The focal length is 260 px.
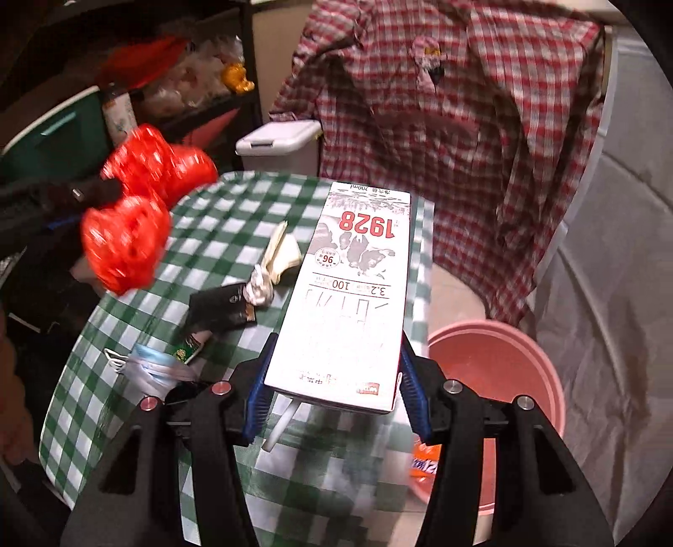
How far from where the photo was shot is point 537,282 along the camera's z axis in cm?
39.6

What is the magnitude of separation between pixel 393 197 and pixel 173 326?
0.940ft

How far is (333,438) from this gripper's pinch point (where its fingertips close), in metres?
0.123

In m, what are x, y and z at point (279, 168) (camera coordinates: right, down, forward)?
(-0.149, -0.283, 0.631)

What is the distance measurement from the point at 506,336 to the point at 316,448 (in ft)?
0.932

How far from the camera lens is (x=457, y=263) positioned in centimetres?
69.5

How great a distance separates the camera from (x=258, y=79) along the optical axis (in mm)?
636

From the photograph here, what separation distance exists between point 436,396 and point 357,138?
80.5 cm

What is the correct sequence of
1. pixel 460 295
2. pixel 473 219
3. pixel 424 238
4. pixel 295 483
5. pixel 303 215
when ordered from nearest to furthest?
pixel 295 483, pixel 424 238, pixel 303 215, pixel 473 219, pixel 460 295

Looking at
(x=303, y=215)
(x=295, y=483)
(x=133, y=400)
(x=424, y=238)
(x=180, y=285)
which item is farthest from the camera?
(x=303, y=215)

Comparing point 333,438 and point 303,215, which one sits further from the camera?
point 303,215

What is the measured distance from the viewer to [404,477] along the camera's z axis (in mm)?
165

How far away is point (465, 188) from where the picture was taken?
1.857 feet

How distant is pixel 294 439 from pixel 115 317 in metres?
0.308

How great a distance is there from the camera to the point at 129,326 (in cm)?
26.3

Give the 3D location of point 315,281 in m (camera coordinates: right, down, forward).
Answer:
(-0.009, 0.002, 0.112)

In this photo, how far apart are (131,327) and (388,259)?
34.4 cm

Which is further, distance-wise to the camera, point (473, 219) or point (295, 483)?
point (473, 219)

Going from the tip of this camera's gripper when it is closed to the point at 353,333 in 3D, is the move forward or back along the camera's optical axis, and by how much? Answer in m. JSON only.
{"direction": "back", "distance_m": 0.032}

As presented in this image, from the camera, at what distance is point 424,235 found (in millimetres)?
378

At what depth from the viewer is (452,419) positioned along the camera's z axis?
0.061m

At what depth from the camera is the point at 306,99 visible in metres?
0.654

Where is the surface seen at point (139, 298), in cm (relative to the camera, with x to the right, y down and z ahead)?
(-28.8, 3.2, 29.6)

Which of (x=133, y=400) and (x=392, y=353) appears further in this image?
(x=133, y=400)

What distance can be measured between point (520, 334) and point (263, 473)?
1.159 feet

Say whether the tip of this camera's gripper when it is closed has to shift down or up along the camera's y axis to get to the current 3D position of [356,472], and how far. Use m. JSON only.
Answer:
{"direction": "down", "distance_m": 0.129}

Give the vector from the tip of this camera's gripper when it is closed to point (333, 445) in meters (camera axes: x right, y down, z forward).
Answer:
(-0.003, 0.110, 0.059)
